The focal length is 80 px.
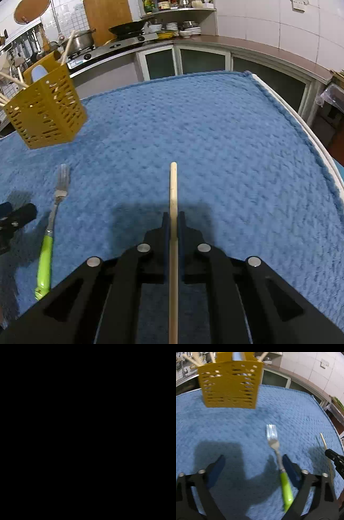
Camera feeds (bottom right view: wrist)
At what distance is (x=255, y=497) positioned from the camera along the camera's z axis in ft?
0.336

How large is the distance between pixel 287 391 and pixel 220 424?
34.8 centimetres

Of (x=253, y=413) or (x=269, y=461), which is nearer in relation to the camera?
(x=269, y=461)

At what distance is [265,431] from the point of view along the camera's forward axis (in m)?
0.176

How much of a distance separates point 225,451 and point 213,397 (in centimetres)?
14.4

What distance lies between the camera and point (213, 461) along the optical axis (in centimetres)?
11.9

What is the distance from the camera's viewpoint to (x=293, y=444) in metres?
0.171

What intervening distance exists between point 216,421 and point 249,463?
0.121 meters

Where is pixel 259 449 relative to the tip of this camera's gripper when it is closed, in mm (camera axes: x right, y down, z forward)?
(11, -6, 19)

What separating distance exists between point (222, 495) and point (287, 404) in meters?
0.315

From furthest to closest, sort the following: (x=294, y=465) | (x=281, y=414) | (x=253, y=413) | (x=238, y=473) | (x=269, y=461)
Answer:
1. (x=281, y=414)
2. (x=253, y=413)
3. (x=269, y=461)
4. (x=238, y=473)
5. (x=294, y=465)

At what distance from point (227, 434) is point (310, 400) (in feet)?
1.470

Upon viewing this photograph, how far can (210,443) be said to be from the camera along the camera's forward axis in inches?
5.36

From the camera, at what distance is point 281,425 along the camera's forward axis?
195 millimetres

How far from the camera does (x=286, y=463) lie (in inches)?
3.91

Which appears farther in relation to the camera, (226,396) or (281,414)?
(281,414)

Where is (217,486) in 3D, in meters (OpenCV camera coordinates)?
(-0.067, 0.084, 0.099)

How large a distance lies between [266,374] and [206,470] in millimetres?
1350

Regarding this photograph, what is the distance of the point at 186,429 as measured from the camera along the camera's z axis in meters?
0.135

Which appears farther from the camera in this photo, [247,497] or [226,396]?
[226,396]

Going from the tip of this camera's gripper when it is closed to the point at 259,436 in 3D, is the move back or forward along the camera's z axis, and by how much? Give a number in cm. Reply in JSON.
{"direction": "forward", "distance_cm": 3.6}

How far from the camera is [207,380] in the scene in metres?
0.121

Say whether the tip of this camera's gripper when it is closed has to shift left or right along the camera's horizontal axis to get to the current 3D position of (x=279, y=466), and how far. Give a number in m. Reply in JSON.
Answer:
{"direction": "right", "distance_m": 0.049}

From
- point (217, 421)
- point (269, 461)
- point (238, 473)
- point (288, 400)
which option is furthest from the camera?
point (288, 400)

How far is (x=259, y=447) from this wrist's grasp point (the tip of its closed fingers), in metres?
0.026

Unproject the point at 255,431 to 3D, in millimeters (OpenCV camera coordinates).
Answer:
(-9, -10, 171)

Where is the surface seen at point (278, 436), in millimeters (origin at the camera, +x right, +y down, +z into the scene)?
(41, 0, 175)
